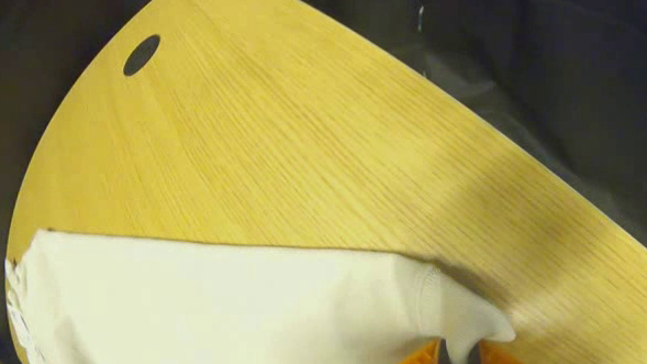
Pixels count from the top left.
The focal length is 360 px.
What's the distance between the wooden table seen at (x=326, y=149) and the cream sleeve seen at (x=226, y=335)?
(a) 14 cm
(b) 8 cm
(c) 23 cm
(a)
What's the distance between point (x=359, y=247) and point (x=587, y=243)?
(a) 11 cm
(b) 5 cm
(c) 4 cm
(d) 8 cm
(a)
What's the distance between point (x=272, y=337) and point (x=604, y=78)?
(a) 47 cm
(b) 69 cm
(c) 32 cm
(d) 22 cm
(a)
What's the distance between point (x=453, y=154) and point (x=401, y=313)?
(a) 13 cm
(b) 19 cm
(c) 9 cm
(d) 28 cm
(c)
Which is farther out, the cream sleeve seen at (x=226, y=335) or point (x=587, y=243)?
(a) the cream sleeve seen at (x=226, y=335)
(b) point (x=587, y=243)
(a)
How far into the scene is the wooden table seen at (x=326, y=149), counting from the camera?
(a) 67 cm
(b) 37 cm
(c) 20 cm
(c)
camera to point (x=359, y=247) distance pls
(a) 33 cm
(b) 18 cm
(c) 9 cm
(d) 5 cm
(b)
